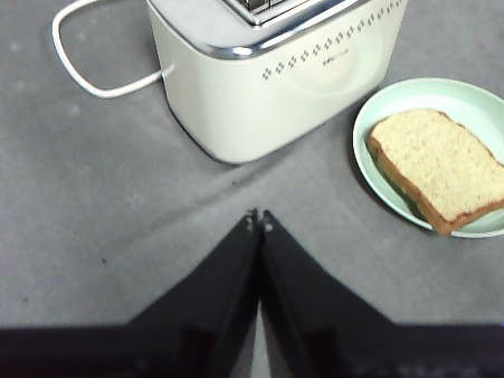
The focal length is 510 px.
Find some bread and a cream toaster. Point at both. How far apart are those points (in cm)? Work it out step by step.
Bread: at (427, 154), depth ≈ 52.3 cm
Cream toaster: at (264, 59), depth ≈ 41.4 cm
Gap across the image ≈ 18.9 cm
Depth gap = 52.3 - 41.4 = 10.9 cm
Distance = sqrt(gap across the image^2 + depth gap^2) = sqrt(18.9^2 + 10.9^2) = 21.8 cm
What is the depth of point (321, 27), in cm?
43.0
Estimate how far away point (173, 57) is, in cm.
46.1
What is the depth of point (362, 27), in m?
0.470
